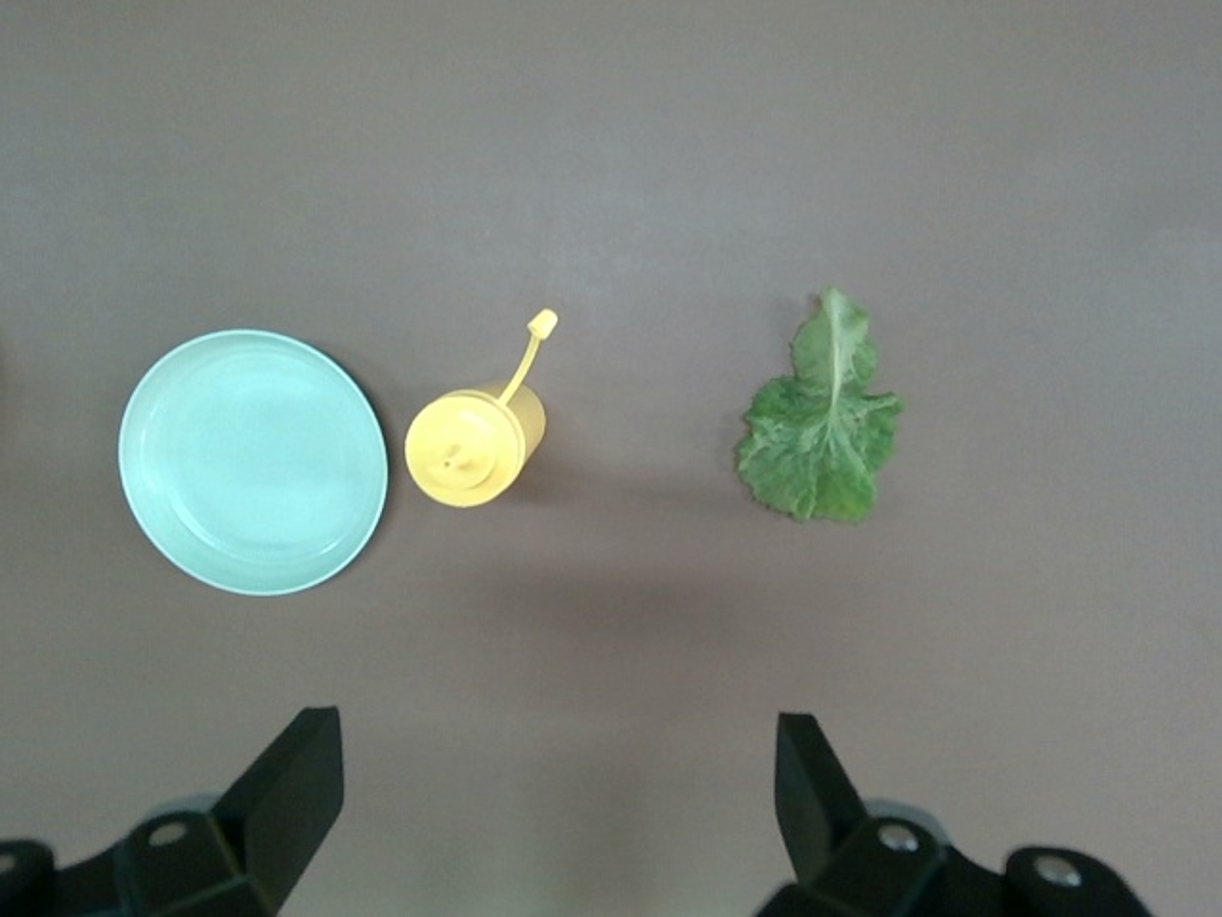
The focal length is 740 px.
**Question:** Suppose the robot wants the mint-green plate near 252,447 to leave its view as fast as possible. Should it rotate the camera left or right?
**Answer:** right

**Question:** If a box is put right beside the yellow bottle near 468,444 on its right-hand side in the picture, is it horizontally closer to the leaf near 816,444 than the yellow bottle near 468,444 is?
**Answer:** yes

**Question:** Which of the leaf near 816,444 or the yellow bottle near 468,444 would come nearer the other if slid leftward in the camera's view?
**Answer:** the leaf

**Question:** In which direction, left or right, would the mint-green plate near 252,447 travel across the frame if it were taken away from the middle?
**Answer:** left

